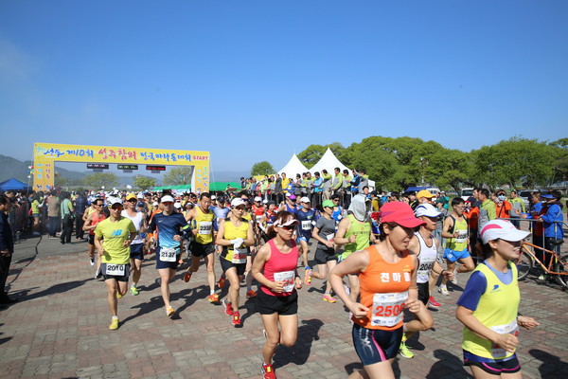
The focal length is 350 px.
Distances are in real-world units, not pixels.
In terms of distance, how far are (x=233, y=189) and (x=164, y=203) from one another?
24.3 meters

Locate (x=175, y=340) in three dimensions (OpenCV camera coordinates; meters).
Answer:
(-1.68, 2.34, 5.37)

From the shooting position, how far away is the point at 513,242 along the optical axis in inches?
103

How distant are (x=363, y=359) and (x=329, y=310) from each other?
395 centimetres

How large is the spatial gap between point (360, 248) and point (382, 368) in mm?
3926

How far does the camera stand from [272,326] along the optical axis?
409cm

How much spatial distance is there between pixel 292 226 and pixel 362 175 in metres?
11.5

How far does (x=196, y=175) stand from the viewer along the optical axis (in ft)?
112

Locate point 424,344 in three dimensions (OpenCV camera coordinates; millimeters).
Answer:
(2064, 2273, 5090)

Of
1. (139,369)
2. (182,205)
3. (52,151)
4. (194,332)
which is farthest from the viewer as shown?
(52,151)

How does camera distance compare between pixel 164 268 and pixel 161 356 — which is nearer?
pixel 161 356

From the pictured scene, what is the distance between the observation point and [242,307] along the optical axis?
6.96m

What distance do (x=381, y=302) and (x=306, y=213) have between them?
6.91 metres

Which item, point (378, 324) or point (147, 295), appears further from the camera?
point (147, 295)

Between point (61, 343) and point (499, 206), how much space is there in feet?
43.1

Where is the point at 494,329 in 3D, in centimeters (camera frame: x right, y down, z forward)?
(161, 106, 264)

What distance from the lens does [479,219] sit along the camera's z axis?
34.1 ft

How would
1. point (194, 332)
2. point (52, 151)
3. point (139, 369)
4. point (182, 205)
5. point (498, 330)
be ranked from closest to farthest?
point (498, 330) → point (139, 369) → point (194, 332) → point (182, 205) → point (52, 151)

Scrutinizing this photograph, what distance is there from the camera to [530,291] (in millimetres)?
7754

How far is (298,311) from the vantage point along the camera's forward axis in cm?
660

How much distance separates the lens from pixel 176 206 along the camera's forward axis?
1325cm

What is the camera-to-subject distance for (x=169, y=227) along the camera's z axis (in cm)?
660

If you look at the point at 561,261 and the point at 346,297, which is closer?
the point at 346,297
